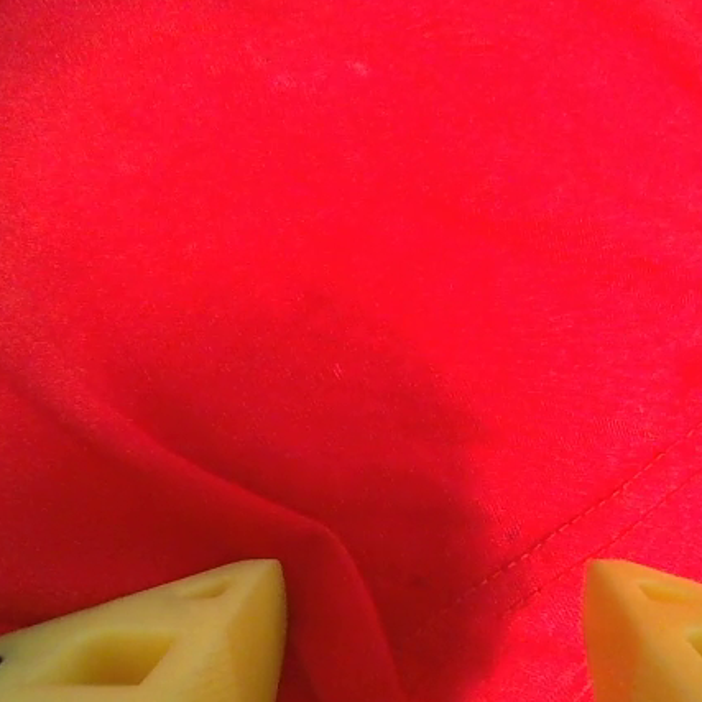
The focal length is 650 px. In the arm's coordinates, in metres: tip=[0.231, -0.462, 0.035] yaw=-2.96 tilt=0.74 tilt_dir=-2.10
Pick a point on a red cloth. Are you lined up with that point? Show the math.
Red cloth: at (433, 283)
Going straight down, the gripper lands at: (389, 576)
Offset right in the image ~ 0.007 m
Offset up in the image ~ 0.049 m
Image right, in the arm's axes = (cos(yaw), sin(yaw)) = (cos(-2.96), sin(-2.96)) = (-0.984, -0.181)
Image up, in the arm's axes = (-sin(yaw), cos(yaw)) = (0.181, -0.984)
Move = offset right * image right + offset up * image up = 0.007 * (-0.984, -0.181) + 0.049 * (0.181, -0.984) = (0.002, -0.049) m
New position = tip + move = (0.231, -0.462) + (0.002, -0.049) = (0.233, -0.511) m
Distance to move = sqrt(0.002**2 + (-0.049)**2) = 0.049 m
Lined up (within 0.02 m)? 0.049 >= 0.02, so no
